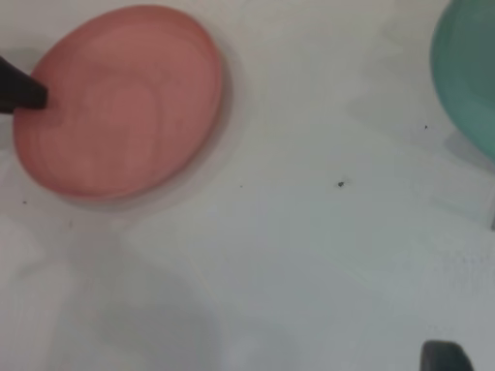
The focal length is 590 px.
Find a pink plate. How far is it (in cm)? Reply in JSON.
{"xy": [132, 79], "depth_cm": 54.6}
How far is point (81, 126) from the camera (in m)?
0.541
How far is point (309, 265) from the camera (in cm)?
43.7
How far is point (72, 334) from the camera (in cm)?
46.8
